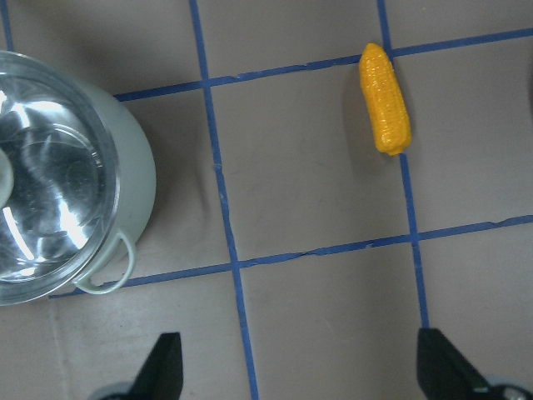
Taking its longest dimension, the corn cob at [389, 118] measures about 13.6 cm.
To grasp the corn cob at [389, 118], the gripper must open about 3.9 cm.
